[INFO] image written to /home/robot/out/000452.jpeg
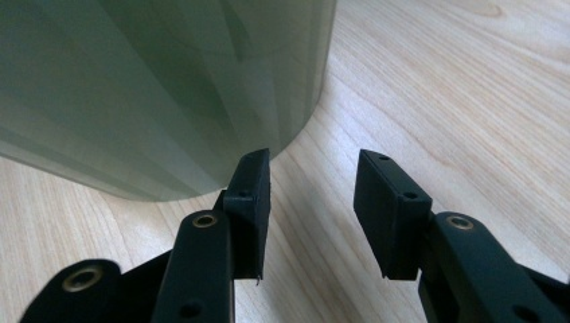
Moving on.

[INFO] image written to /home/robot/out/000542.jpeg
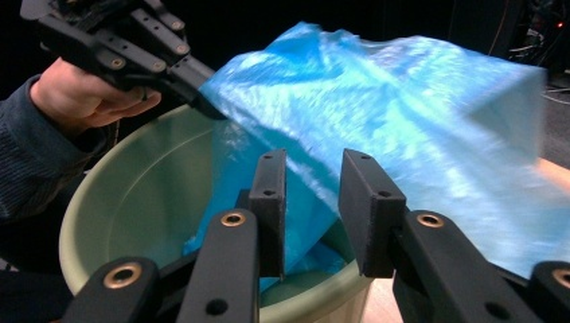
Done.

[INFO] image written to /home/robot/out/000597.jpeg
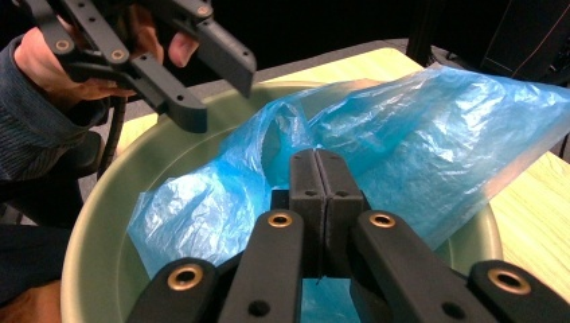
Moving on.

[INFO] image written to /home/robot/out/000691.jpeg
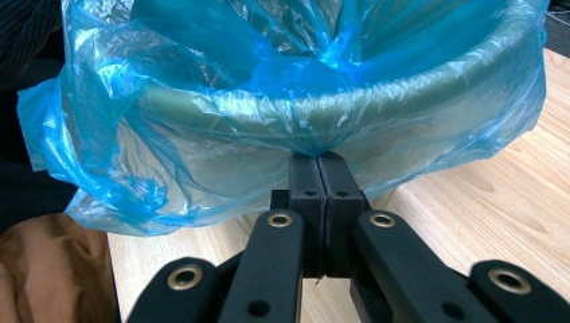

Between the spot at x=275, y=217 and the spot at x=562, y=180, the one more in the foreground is the spot at x=275, y=217.
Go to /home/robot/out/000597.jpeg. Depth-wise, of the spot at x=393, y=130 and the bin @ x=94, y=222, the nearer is the spot at x=393, y=130.
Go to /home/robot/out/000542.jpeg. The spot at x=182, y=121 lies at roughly 26.0 cm from the camera.
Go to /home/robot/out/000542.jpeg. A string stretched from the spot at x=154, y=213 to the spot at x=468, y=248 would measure 23.6 cm.
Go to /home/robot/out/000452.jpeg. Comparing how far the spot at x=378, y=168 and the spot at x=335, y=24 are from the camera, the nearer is the spot at x=378, y=168.
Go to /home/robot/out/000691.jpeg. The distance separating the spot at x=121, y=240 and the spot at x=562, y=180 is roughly 43.4 cm.
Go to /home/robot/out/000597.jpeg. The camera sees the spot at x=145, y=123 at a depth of 54.1 cm.
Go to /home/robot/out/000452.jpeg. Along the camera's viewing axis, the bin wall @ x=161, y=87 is 7.7 cm out.
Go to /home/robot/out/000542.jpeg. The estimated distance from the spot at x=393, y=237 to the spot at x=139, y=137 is 22.2 cm.
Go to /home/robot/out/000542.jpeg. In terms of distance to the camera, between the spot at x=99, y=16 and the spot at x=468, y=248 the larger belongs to the spot at x=99, y=16.
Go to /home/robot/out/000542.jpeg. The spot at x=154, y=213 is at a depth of 24.3 cm.
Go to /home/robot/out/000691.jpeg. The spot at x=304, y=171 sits 9.1 cm from the camera.
